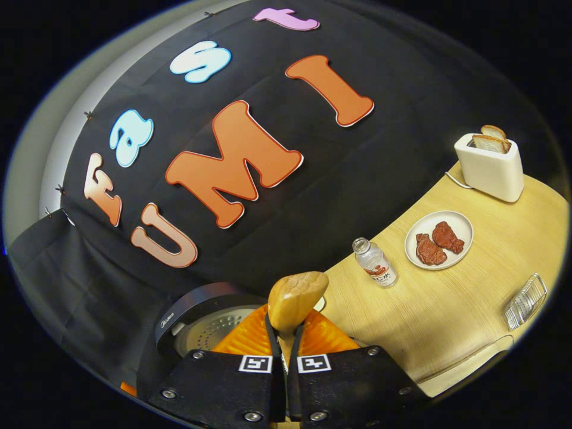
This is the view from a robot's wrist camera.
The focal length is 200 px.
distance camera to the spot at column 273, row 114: 0.493 m
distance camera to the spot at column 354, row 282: 0.553 m
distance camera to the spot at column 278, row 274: 0.737 m
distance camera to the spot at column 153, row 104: 0.436 m
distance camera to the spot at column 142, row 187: 0.551 m
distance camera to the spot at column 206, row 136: 0.501 m
